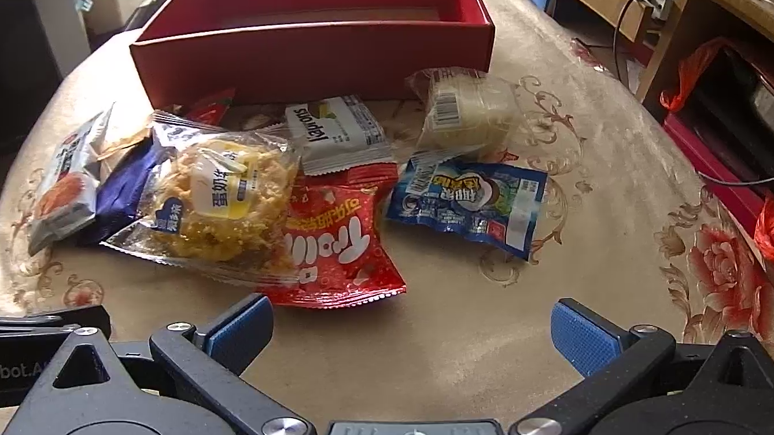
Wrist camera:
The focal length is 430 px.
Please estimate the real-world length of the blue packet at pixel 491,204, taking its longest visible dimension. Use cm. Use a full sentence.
Along its longest axis, the blue packet at pixel 491,204 measures 8.6 cm.
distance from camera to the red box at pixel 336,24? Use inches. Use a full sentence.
From the viewpoint of this photo, the red box at pixel 336,24 is 10.8 in away.
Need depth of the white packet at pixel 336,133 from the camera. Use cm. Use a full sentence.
The white packet at pixel 336,133 sits 27.2 cm from the camera.
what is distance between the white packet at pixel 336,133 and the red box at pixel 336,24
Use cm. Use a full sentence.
Measured in 3D, the distance from the white packet at pixel 336,133 to the red box at pixel 336,24 is 7.9 cm.
